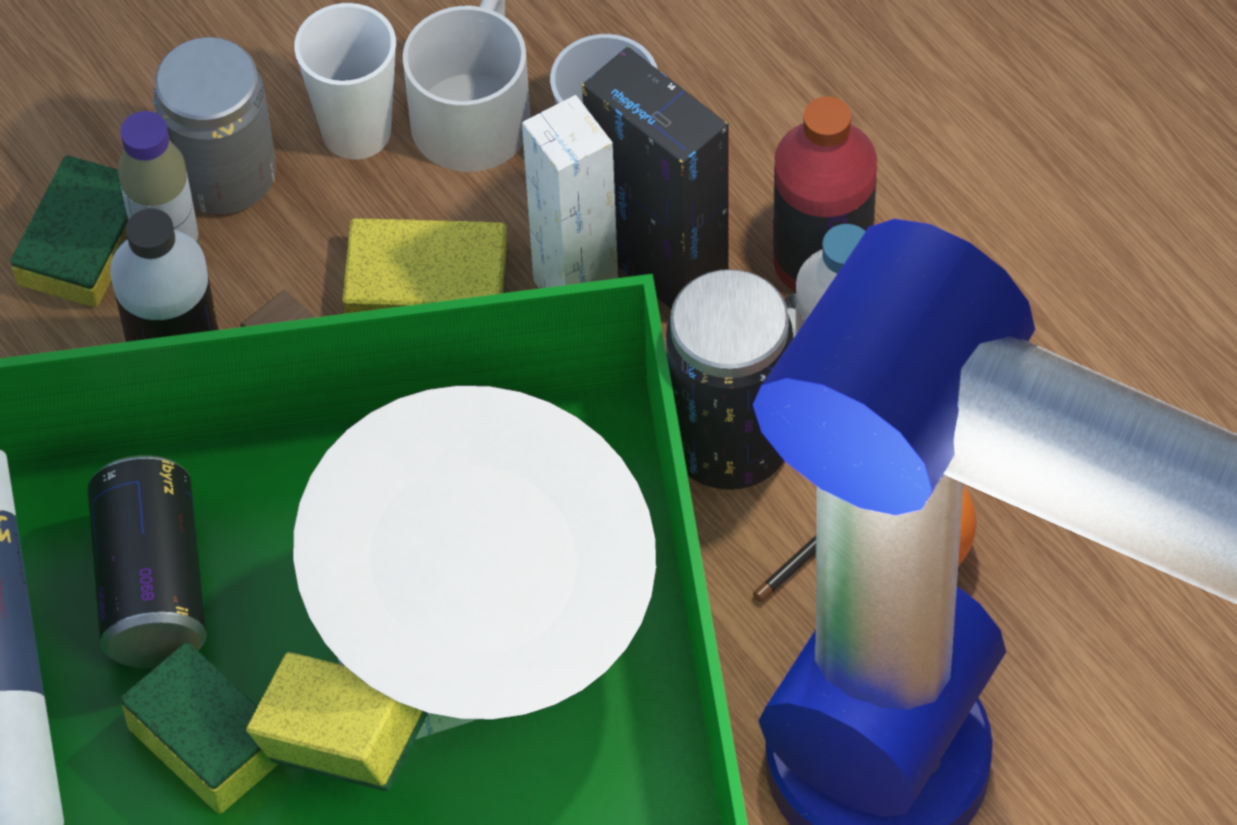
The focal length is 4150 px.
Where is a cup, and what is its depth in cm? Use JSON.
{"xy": [349, 76], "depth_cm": 282.2}
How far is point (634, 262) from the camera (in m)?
2.75
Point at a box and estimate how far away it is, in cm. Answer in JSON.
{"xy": [569, 196], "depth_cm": 262.4}
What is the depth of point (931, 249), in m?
2.16
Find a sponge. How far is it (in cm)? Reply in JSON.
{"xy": [73, 234], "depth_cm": 276.2}
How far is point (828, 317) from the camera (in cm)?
215.3
